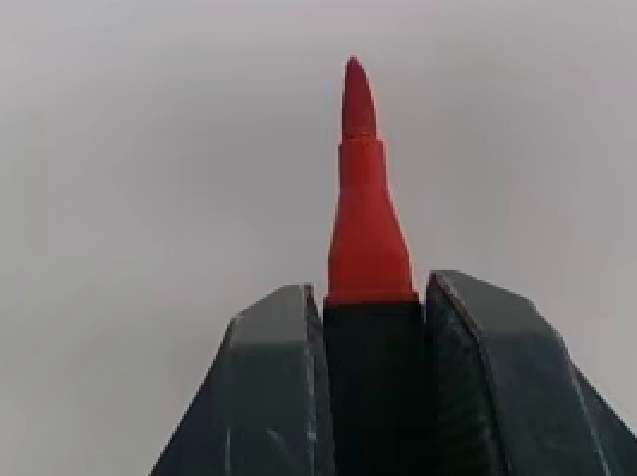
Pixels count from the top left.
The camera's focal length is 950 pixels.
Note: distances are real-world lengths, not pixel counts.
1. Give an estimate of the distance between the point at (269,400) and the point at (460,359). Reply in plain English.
The estimated distance from the point at (460,359) to the point at (269,400) is 17 mm.
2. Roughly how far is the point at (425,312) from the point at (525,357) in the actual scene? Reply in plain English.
The distance from the point at (425,312) to the point at (525,357) is 20 mm.
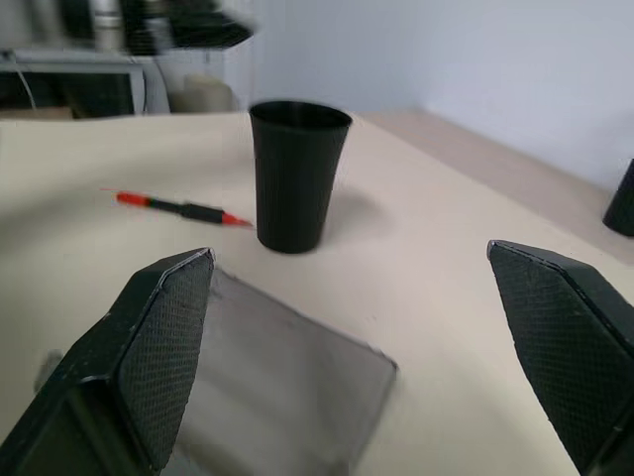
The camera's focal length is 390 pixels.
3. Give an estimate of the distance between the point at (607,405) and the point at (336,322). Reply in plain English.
The estimated distance from the point at (336,322) to the point at (607,405) is 217 mm.
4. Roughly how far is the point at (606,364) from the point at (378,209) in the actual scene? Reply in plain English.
The distance from the point at (606,364) to the point at (378,209) is 368 mm.
